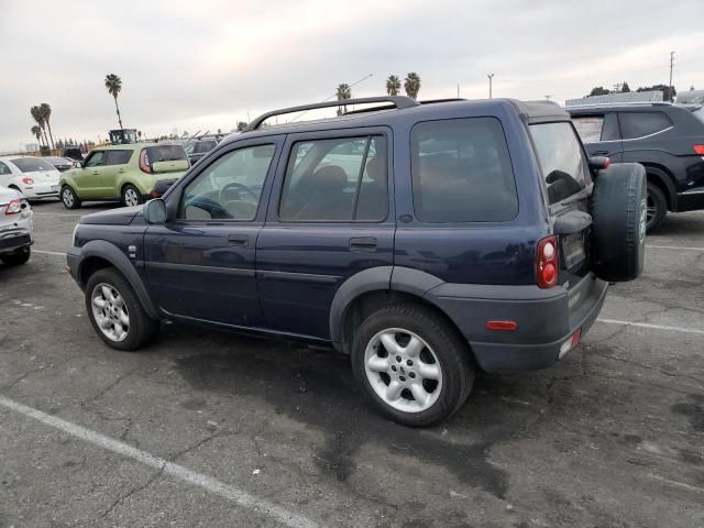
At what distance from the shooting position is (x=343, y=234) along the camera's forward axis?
129 inches

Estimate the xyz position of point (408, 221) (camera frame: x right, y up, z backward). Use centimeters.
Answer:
(31, 23, -309)

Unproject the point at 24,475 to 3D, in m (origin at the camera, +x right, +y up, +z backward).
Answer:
(-1.74, -1.13, -3.02)

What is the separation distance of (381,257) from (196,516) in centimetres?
158

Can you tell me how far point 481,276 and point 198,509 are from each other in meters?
1.77

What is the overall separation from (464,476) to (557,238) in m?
1.28

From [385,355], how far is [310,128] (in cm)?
149

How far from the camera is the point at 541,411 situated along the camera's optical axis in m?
3.42

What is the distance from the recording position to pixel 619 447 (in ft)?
9.86

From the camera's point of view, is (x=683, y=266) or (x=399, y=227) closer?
(x=399, y=227)

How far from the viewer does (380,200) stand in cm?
323

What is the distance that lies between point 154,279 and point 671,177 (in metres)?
6.86

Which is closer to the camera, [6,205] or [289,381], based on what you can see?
[289,381]

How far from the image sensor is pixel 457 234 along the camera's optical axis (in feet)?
9.57

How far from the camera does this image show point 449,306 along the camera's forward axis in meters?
2.94

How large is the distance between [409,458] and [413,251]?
43.4 inches

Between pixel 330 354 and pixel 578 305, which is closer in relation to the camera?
pixel 578 305

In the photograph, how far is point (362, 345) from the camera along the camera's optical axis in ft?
10.9

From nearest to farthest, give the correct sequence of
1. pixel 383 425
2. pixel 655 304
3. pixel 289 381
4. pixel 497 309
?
1. pixel 497 309
2. pixel 383 425
3. pixel 289 381
4. pixel 655 304

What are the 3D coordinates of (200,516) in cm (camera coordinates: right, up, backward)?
(-70, -117, -262)

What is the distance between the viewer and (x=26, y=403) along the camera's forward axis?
387cm

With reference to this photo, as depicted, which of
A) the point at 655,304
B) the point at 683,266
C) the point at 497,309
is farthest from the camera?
the point at 683,266

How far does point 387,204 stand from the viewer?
318cm
